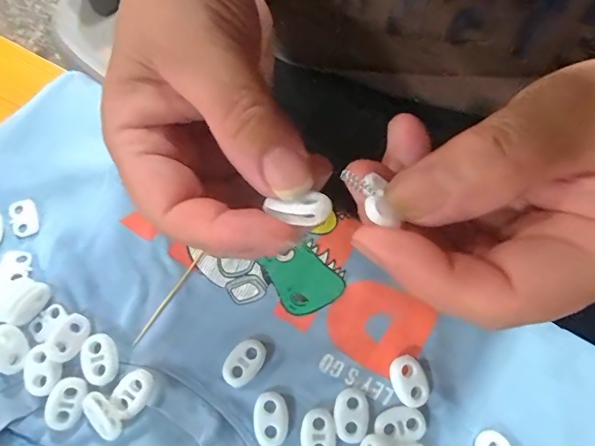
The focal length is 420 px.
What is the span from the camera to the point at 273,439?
18.3 cm

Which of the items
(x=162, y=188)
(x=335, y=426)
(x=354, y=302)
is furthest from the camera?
(x=354, y=302)

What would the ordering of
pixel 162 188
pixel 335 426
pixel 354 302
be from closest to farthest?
pixel 162 188 → pixel 335 426 → pixel 354 302

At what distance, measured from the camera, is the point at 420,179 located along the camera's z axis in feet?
0.38

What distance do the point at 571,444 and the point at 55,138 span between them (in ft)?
0.95

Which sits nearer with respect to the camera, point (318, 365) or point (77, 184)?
point (318, 365)

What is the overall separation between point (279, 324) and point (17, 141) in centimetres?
16.7

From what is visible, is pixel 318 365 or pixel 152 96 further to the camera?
pixel 318 365

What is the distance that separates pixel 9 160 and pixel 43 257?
0.06m

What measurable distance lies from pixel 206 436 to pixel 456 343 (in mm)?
121

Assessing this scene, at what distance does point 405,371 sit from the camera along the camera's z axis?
0.19 metres

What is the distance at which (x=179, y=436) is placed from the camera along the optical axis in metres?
0.18

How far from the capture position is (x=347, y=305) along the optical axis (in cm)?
20.5

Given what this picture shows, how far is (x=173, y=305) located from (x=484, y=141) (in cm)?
15.6

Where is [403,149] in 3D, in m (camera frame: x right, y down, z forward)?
(0.034, -0.024, 0.137)

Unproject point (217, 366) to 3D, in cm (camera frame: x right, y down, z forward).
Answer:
(-3.7, 6.6, 19.6)

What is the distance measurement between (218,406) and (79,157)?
14.7 cm

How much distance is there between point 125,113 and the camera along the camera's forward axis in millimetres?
140

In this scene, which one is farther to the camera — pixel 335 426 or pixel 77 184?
pixel 77 184

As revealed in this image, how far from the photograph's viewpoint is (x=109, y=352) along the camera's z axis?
0.632 feet

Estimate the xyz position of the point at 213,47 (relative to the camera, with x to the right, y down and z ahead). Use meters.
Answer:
(-0.026, -0.054, 0.130)

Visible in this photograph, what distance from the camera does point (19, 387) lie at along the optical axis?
0.19 m

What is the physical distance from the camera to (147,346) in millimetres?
199
